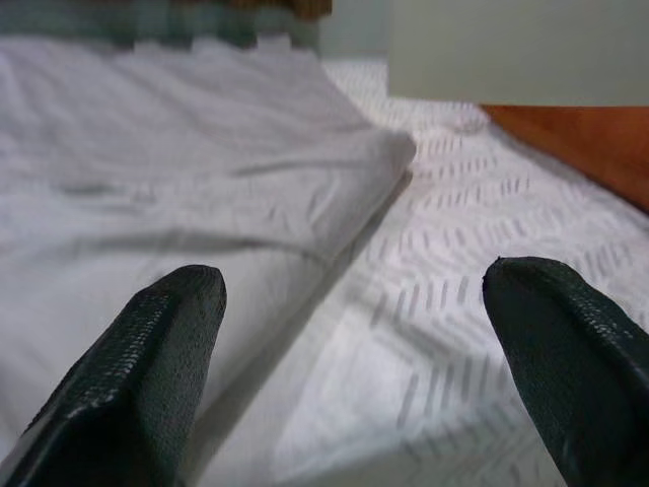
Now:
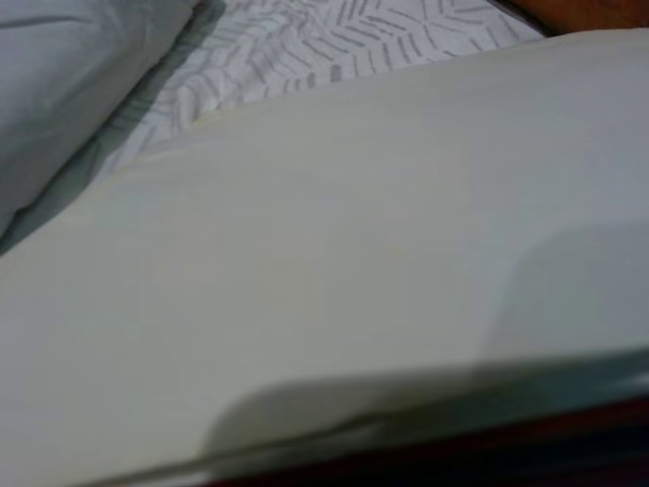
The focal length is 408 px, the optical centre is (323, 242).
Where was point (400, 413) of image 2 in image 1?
out of view
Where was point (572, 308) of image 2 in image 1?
out of view
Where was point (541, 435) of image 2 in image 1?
out of view
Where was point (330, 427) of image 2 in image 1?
out of view
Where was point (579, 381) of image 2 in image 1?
out of view
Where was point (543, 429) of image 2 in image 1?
out of view
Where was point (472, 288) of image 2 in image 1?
out of view
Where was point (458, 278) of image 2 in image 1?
out of view
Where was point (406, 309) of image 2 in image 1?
out of view
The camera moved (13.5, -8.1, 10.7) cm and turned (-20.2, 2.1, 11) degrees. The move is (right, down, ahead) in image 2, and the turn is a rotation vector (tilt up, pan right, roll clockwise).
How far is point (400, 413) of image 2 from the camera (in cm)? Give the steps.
Same point in image 1: out of view, so can't triangulate
Estimated depth ~ 6.2 cm
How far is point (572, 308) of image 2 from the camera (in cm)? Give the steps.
Same point in image 1: out of view, so can't triangulate
Estimated depth ~ 7.1 cm
